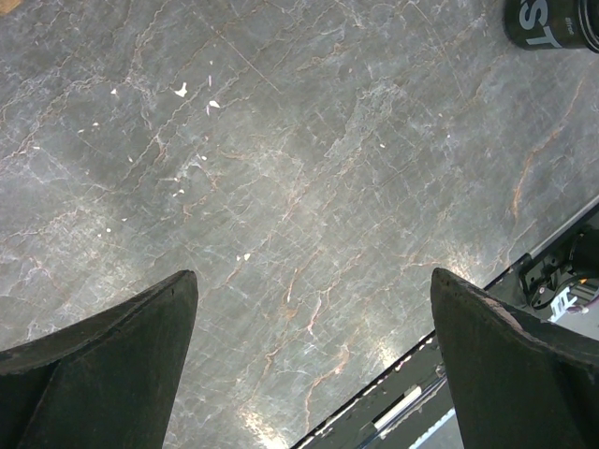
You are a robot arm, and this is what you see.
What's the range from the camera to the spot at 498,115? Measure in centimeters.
42.5
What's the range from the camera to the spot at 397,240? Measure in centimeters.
41.3
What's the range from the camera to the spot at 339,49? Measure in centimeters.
34.4
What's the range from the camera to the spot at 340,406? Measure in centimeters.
43.5
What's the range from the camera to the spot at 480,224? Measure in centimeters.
45.1
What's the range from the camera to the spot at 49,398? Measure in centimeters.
6.9
